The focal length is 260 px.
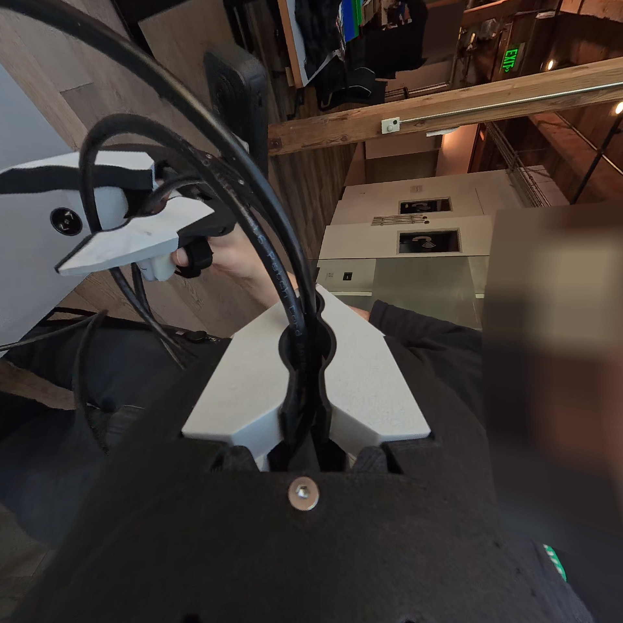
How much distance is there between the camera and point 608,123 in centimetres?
303.3

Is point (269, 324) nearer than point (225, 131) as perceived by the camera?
No

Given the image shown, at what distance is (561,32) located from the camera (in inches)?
154.83

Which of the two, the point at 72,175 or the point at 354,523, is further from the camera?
the point at 72,175

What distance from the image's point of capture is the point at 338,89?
2465 millimetres

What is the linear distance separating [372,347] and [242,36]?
276.0 cm

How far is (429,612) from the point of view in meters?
0.038

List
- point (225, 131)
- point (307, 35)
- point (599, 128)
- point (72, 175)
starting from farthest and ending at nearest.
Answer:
point (599, 128)
point (307, 35)
point (72, 175)
point (225, 131)

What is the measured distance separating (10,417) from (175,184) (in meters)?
0.597

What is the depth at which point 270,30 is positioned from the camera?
2341 millimetres

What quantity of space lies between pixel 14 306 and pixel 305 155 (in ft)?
11.870

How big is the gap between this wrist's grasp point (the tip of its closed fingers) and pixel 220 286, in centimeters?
178.9

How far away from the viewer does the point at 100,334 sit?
17.91 inches

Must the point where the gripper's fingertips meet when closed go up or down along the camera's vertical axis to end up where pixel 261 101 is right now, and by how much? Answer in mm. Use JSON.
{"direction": "up", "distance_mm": 140}

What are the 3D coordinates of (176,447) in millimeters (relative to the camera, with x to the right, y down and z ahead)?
(-32, 32, 62)

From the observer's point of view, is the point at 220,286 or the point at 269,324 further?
the point at 220,286

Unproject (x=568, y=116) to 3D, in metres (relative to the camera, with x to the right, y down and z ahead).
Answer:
(3.731, -2.828, 3.787)

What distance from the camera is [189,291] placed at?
1546 millimetres

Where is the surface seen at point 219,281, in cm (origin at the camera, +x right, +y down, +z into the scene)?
(-63.3, -20.5, 180.6)

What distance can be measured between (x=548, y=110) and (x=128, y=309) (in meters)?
2.718

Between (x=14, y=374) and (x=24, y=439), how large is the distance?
0.644 m

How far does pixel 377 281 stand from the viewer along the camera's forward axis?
9.124ft

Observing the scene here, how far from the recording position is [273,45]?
2391mm

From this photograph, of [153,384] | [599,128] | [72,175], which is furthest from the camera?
[599,128]

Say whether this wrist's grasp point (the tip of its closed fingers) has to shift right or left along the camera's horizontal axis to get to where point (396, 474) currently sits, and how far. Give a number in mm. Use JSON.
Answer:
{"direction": "right", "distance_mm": 19}

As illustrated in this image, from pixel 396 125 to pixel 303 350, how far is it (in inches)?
90.34

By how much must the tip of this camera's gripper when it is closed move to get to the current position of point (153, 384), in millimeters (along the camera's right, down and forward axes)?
(-236, 124, 239)
